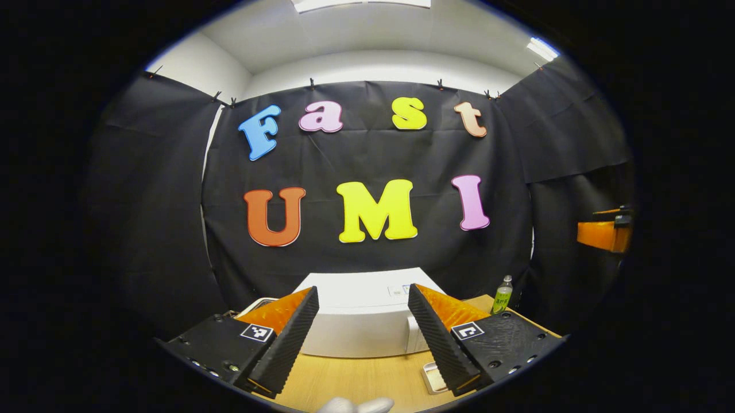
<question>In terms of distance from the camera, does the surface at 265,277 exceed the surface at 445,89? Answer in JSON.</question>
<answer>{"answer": false}</answer>
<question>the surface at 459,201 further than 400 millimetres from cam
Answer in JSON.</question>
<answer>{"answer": true}</answer>
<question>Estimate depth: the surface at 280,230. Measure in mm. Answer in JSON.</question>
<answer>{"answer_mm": 743}</answer>
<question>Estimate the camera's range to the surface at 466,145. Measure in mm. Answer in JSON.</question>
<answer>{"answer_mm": 800}</answer>
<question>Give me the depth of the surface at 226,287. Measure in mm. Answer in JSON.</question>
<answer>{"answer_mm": 649}</answer>
